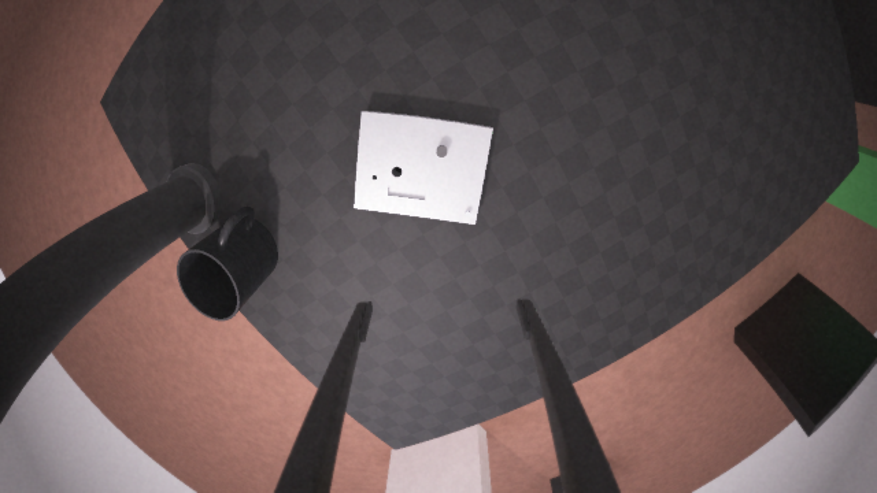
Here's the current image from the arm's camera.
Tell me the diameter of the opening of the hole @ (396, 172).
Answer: Approx. 11 mm
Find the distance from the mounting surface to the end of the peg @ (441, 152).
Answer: Approx. 11 mm
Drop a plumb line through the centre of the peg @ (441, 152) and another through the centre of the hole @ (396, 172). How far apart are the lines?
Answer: Approx. 48 mm
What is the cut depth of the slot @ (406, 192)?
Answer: Approx. 4 mm
